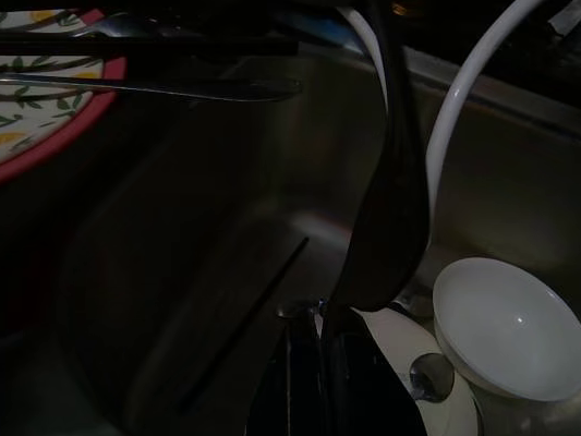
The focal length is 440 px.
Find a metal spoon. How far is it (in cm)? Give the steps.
Pixel: (431, 371)
Edge pixels: (432, 353), (432, 402)
Apparent size = 402 − 353 = 49 px
Actual size ≈ 4.0 cm
Depth = focal length × actual size / apparent size = 440 × 4.0 / 49 = 35.9 cm
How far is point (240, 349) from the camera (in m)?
0.363
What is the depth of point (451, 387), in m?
0.354
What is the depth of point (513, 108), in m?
0.324
